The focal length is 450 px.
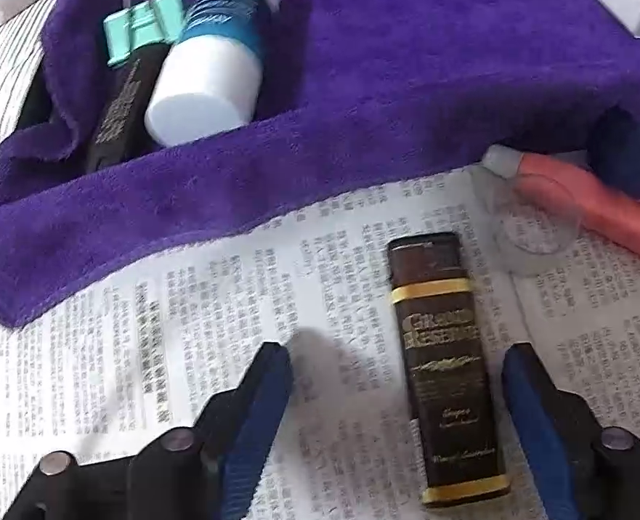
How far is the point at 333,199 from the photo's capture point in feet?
0.484

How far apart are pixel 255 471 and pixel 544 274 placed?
0.100 metres

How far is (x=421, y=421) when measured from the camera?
0.110 m

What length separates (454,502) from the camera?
0.331 ft

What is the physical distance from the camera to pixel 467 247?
133 millimetres

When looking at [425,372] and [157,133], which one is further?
[157,133]

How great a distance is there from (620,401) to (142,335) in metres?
0.152

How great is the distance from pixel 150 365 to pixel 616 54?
219 millimetres

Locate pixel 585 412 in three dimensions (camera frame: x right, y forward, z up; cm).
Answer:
(5.4, 7.7, -3.3)

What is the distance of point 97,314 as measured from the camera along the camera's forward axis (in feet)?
0.485

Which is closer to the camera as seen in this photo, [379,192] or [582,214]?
[582,214]

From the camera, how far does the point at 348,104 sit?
114 millimetres

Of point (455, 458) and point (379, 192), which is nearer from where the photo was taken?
point (455, 458)

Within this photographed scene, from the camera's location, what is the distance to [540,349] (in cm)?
11.5

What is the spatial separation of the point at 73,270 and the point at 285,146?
0.092 m

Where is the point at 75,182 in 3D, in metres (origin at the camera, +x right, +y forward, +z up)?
(-0.078, 0.124, 0.023)

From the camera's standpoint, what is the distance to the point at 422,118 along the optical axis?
0.376ft
